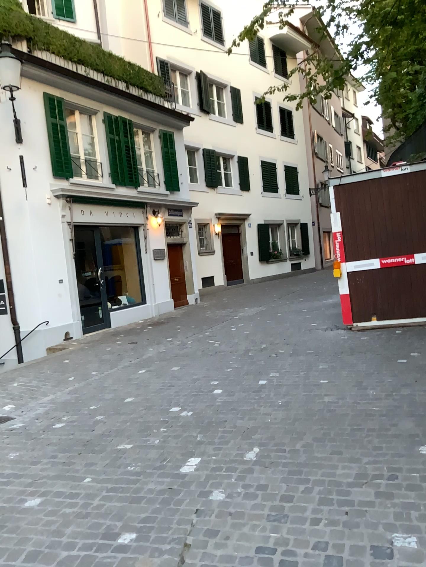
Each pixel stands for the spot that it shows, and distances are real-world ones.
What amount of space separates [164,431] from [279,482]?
4.60ft

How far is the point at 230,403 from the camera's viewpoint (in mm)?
4586

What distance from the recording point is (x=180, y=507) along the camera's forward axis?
269 centimetres

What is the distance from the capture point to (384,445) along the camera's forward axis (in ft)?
10.6

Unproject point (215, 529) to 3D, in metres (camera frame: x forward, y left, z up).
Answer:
(2.45, -0.02, -1.31)

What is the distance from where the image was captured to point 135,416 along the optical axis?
14.7 ft

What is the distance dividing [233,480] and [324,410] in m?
1.42

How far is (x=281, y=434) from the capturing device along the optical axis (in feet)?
11.9

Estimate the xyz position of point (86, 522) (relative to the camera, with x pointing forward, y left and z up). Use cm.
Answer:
(265, 70, -138)

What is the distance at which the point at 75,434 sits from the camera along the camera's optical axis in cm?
416

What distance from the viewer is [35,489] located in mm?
3139

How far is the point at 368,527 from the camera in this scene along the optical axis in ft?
7.59

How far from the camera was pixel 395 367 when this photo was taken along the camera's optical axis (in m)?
4.84

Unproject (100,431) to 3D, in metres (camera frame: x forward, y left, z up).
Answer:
(4.15, 0.99, -1.36)
